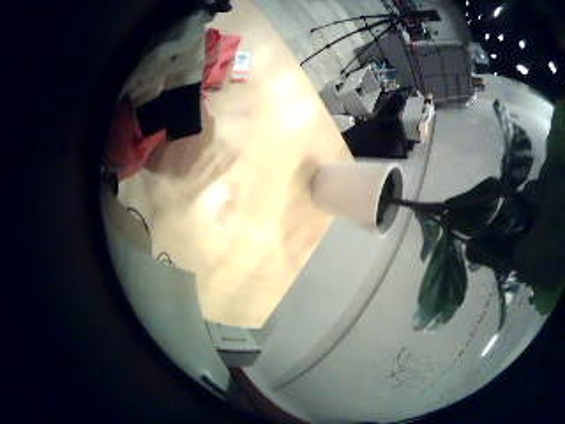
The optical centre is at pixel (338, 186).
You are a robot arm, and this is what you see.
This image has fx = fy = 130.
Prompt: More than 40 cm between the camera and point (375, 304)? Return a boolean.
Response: True

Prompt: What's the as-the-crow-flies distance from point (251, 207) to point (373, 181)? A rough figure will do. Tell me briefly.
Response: Straight-line distance, point (251, 207) to point (373, 181): 28 cm.

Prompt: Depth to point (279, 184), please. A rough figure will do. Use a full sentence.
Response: Relative to the camera, point (279, 184) sits at a depth of 32 cm.

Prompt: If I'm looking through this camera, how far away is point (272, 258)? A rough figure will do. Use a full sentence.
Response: The range from the camera to point (272, 258) is 32 cm.

